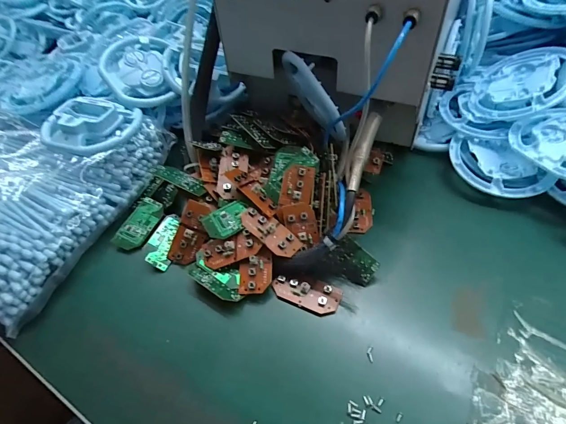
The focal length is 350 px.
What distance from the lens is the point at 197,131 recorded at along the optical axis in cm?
39.3

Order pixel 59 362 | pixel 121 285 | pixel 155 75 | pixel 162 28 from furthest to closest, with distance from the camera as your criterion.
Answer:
pixel 162 28 > pixel 155 75 > pixel 121 285 > pixel 59 362

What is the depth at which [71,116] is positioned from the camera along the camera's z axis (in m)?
0.381

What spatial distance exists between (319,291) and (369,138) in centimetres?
15.0

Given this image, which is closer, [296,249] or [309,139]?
[296,249]

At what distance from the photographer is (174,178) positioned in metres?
0.352

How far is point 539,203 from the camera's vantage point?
351mm

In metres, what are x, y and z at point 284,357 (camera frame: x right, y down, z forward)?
(0.001, 0.116, 0.276)

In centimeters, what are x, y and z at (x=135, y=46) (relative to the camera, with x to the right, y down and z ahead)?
(-19.6, -21.9, 45.9)

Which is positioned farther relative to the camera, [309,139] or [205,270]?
[309,139]

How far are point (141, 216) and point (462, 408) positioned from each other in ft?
1.095

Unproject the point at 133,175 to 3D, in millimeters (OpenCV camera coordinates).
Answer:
(-170, -41, 391)

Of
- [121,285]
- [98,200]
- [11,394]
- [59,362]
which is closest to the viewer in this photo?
[59,362]

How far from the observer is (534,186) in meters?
0.350

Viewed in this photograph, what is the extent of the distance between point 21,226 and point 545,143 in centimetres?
52.3

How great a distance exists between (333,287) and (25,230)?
295 mm

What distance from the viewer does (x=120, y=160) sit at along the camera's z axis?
380 mm

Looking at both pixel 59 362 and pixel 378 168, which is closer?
pixel 59 362

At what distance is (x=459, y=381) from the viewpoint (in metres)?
0.254

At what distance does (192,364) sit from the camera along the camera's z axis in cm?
27.6

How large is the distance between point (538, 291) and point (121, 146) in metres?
0.427

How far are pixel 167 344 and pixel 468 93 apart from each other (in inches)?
16.79

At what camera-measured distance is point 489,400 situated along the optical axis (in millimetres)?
245
